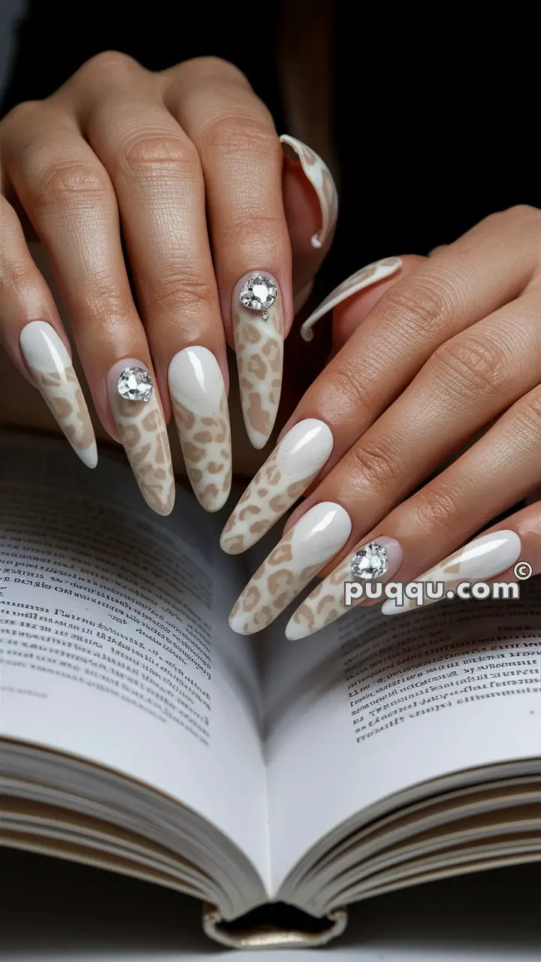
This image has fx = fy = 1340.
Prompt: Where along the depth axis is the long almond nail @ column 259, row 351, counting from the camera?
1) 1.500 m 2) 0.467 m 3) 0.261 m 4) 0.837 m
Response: 3)

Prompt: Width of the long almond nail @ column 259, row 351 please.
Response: 0.009 m

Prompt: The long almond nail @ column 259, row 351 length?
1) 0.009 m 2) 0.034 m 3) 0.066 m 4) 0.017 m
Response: 2)

